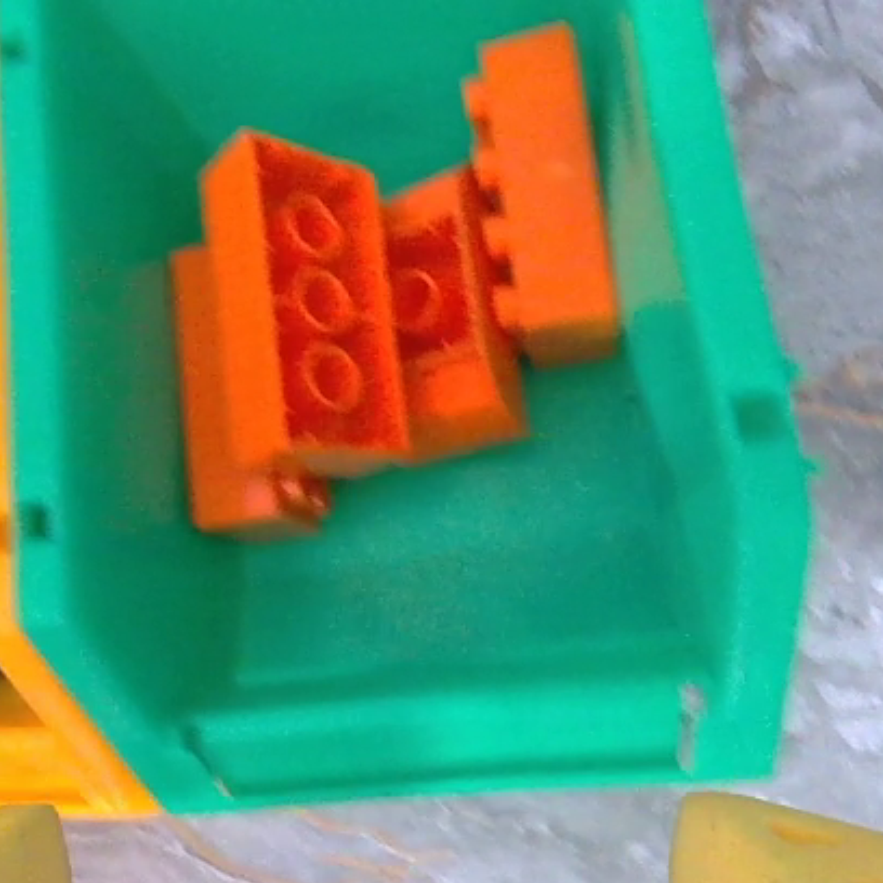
right or left: to end up in the horizontal centre of the frame, which way does the orange brick located at x=293, y=215 move? Format: JSON
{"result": "right"}
Which 3D move takes the orange-red lego located at x=466, y=399 to the orange brick located at x=293, y=215, stated as camera left/right, up/down and forward/back distances? Measure in centimeters. No need to be exact. Count right and down and forward as positive. Format: JSON
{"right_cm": -4, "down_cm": -4, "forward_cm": 0}
Considering only width, is the orange brick located at x=293, y=215 narrow enough to pass between fingers opened to 8 cm? Format: JSON
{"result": true}
Check this for me: is the orange-red lego located at x=466, y=399 narrower than 4 cm? Format: JSON
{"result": true}
